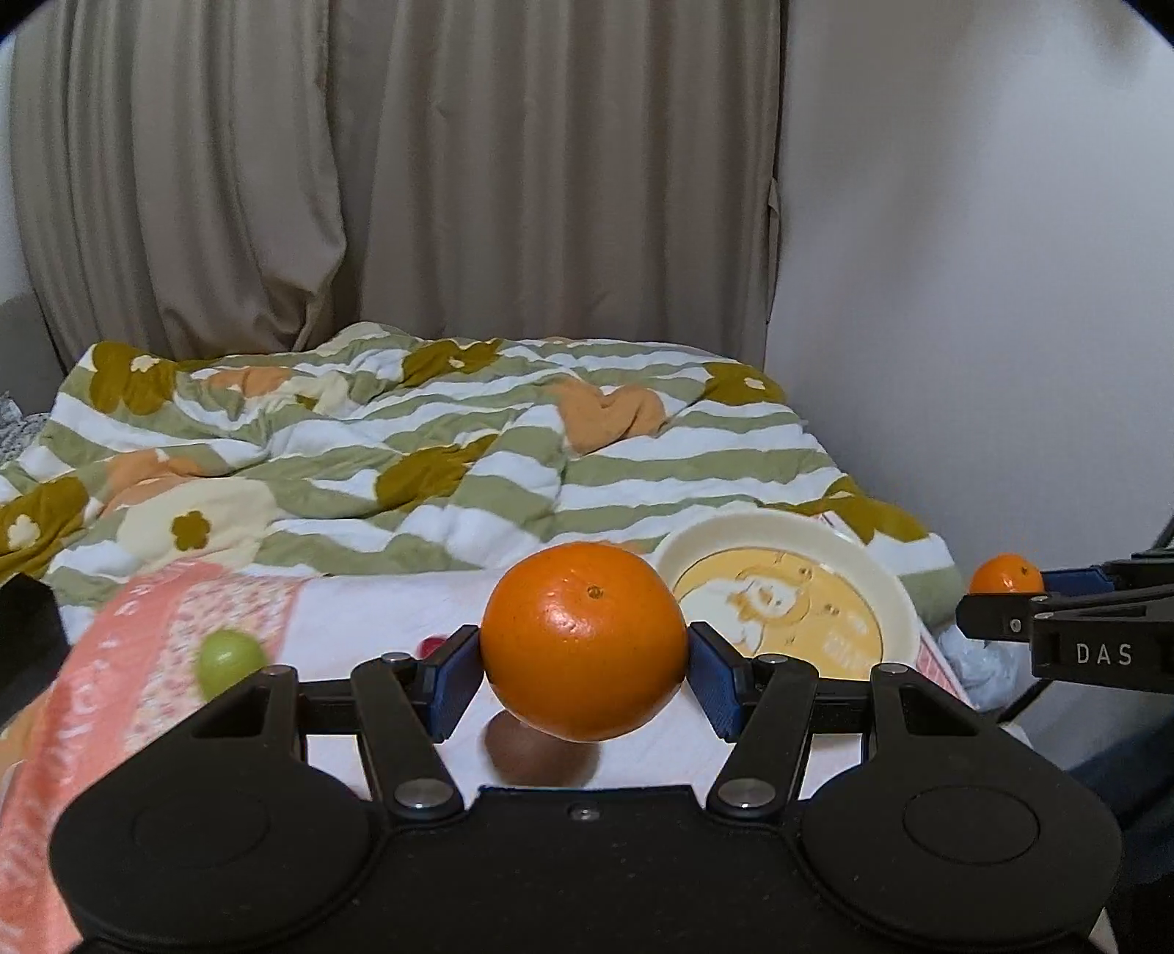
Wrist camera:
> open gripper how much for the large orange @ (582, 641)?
5.4 cm or so.
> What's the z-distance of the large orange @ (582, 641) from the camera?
I'd estimate 12.9 cm.
